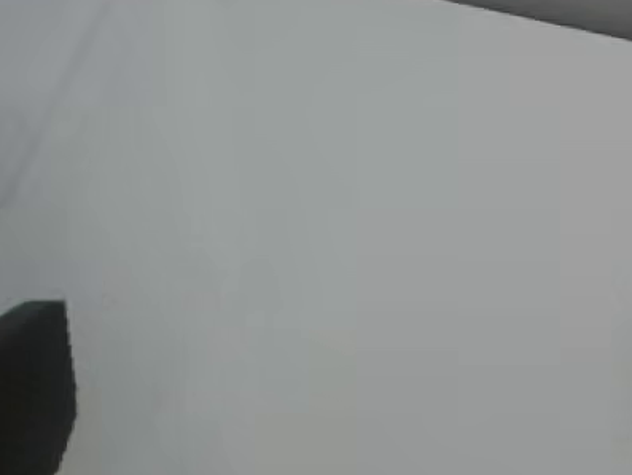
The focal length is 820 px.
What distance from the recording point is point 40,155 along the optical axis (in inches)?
20.54

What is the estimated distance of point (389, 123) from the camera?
0.530 meters

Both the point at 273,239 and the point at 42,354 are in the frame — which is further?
the point at 273,239

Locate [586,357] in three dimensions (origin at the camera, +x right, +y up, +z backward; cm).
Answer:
(15.4, -6.8, -47.0)

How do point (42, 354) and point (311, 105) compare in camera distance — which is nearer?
point (42, 354)

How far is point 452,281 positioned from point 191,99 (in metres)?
0.206

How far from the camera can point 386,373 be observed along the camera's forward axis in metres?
0.461

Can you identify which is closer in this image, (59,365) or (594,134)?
(59,365)

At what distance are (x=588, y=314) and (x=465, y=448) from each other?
10.9 centimetres

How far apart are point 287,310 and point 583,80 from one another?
9.80 inches

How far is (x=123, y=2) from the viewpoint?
570mm

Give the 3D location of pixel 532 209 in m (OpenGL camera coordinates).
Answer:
(0.134, 0.017, -0.505)

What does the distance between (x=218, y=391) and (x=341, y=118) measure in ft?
0.621

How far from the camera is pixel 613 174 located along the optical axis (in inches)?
20.14

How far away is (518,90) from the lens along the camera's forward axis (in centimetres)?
53.3

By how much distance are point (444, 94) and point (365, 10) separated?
0.286 feet

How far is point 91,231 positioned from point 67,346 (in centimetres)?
38.6

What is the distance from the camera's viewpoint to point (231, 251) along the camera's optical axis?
1.619ft

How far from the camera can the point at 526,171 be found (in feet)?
1.683

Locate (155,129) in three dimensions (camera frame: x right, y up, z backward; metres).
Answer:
(-0.102, 0.069, -0.529)

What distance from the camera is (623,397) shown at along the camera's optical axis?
462 mm
